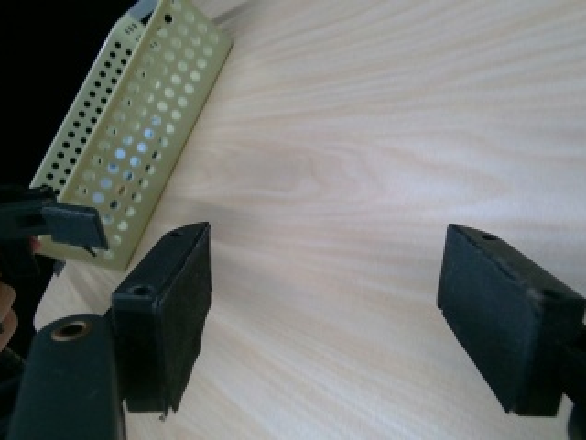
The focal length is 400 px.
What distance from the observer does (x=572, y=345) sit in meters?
0.067

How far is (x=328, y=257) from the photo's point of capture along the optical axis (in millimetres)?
206

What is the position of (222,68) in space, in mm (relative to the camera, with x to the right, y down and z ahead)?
(-75, -159, 417)

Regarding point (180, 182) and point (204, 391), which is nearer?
point (204, 391)

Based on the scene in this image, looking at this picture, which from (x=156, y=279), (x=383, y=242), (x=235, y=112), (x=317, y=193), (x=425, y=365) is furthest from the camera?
(x=235, y=112)

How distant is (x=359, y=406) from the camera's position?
16.2cm

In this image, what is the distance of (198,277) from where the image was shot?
0.087 m

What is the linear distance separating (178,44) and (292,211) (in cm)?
24.5

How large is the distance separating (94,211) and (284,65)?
18.9 centimetres

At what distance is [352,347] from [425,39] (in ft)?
0.545

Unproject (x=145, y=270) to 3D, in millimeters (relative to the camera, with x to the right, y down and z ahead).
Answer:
(-28, 10, 75)

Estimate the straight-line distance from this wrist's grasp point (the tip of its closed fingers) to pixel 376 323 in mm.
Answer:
75

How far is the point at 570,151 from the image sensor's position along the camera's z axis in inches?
5.62

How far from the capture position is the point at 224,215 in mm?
296

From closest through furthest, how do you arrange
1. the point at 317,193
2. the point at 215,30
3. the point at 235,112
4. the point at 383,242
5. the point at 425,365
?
the point at 425,365
the point at 383,242
the point at 317,193
the point at 235,112
the point at 215,30

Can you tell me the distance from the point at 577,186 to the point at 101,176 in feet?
1.147

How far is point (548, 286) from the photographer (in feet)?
0.224

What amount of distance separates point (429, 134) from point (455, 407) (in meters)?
0.118

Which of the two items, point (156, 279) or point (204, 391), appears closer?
point (156, 279)

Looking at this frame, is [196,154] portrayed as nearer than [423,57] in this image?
No

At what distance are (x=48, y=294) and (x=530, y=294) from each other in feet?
2.099

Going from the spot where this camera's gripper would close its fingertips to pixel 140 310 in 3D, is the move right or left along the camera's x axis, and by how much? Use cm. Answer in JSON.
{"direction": "left", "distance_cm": 3.3}

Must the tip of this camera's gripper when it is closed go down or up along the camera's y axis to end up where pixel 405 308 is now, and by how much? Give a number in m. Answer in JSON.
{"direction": "down", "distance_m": 0.030}

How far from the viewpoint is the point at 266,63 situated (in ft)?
1.137

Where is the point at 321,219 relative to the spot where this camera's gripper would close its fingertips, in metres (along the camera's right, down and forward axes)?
(0.008, -0.007, 0.108)

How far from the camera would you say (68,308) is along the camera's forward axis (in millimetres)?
473

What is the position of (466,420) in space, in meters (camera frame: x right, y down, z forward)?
(0.058, 0.067, 0.133)
